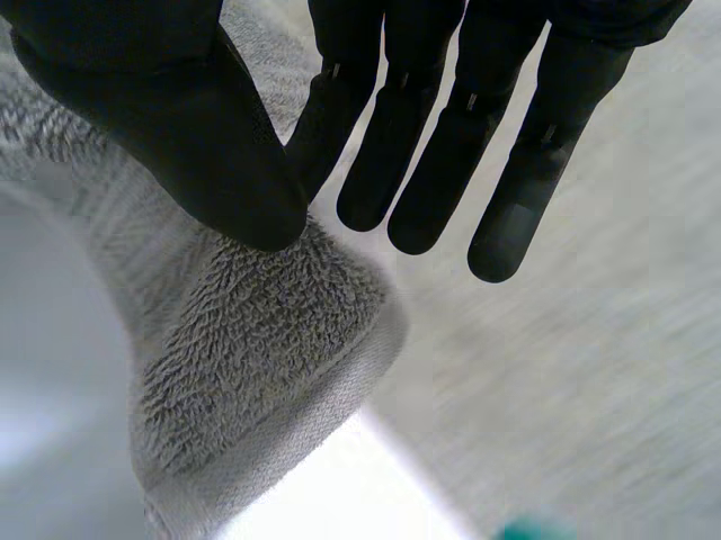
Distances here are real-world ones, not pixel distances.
* **Euclidean the spot at pixel column 613, row 495–the spot at pixel column 448, row 314:** 11 inches
* **the spot at pixel column 567, row 197 depth from viewpoint:** 19 inches
* **est. distance the spot at pixel column 375, row 488 to the spot at pixel column 464, row 509:** 8 inches
* **the spot at pixel column 558, row 267 to the spot at pixel column 567, row 197 dist:** 3 inches
* **measured depth of the spot at pixel column 448, row 314:** 21 inches
* **depth margin the spot at pixel column 490, row 521 over the spot at pixel column 375, row 488:** 5 inches
* **viewer distance to the spot at pixel column 613, row 495:** 20 inches
* **distance from camera to the spot at pixel column 558, row 267:** 20 inches
